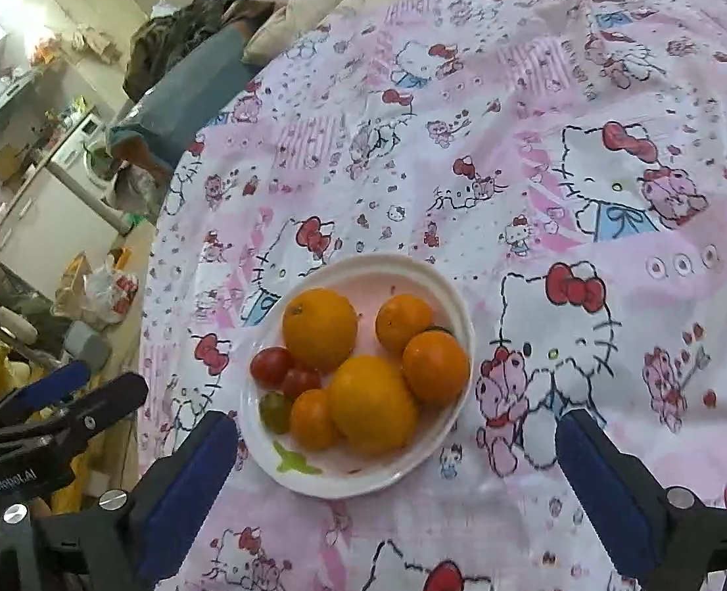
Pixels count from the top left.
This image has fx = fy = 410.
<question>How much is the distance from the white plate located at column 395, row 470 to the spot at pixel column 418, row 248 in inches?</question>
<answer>7.2</answer>
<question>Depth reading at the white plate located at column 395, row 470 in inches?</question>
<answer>9.2</answer>
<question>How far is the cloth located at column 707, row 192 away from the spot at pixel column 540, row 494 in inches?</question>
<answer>9.3</answer>
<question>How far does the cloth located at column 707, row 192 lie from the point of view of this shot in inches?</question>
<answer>8.0</answer>
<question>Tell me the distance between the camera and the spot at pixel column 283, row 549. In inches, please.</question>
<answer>10.0</answer>
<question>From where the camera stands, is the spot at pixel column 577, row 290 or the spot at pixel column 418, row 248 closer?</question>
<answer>spot at pixel column 577, row 290</answer>
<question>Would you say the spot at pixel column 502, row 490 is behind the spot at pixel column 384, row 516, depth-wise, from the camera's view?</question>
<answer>No</answer>
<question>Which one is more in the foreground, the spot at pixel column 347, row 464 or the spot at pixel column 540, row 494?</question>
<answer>spot at pixel column 540, row 494</answer>
